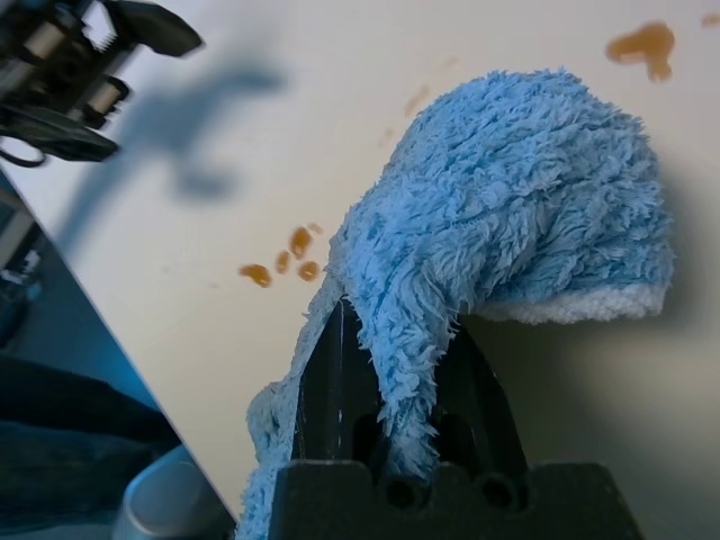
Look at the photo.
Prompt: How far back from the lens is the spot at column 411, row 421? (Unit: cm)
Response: Somewhere near 7.5 centimetres.

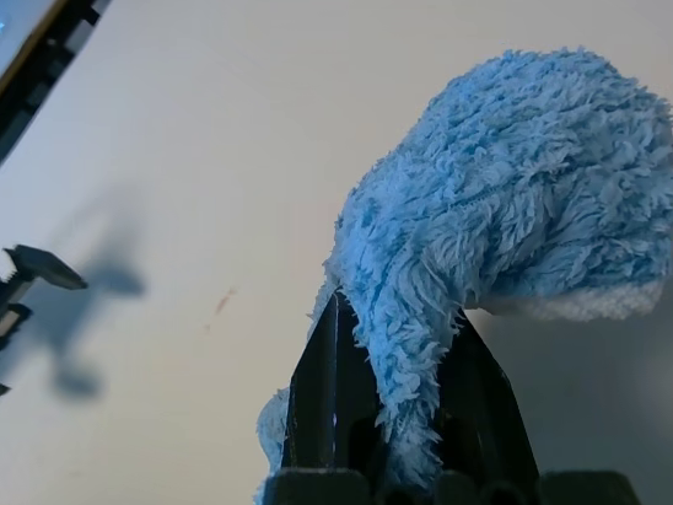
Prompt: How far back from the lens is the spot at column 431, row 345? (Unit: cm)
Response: Somewhere near 8.0 centimetres.

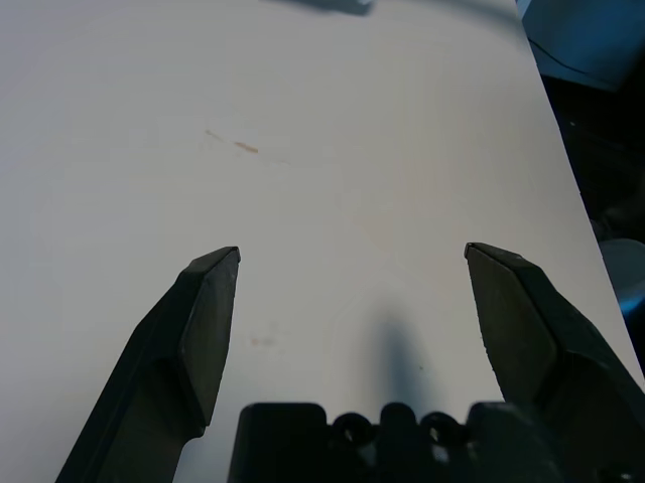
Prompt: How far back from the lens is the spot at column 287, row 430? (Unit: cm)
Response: Somewhere near 5.7 centimetres.

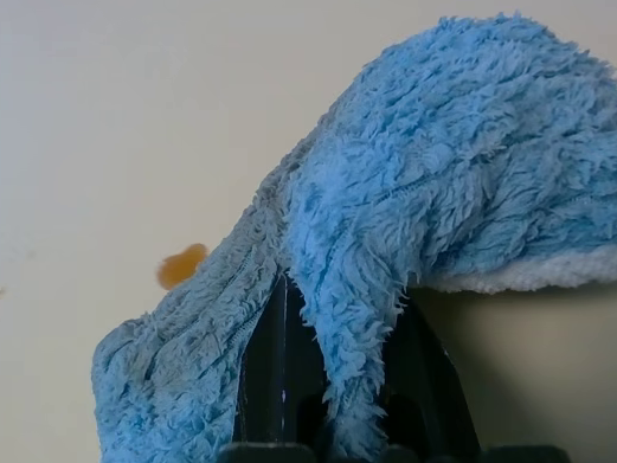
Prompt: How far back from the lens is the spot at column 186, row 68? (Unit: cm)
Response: Somewhere near 23.7 centimetres.

